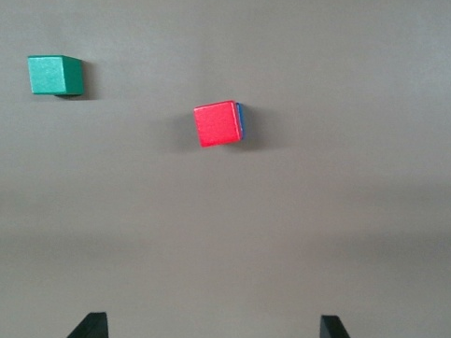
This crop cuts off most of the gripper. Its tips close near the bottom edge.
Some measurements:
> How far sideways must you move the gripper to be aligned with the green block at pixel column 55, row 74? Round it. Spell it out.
Left twenty-three centimetres.
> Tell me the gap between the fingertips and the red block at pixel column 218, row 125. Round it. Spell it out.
Thirty-two centimetres.
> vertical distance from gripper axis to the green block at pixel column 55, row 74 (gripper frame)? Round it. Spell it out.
Up eighteen centimetres.
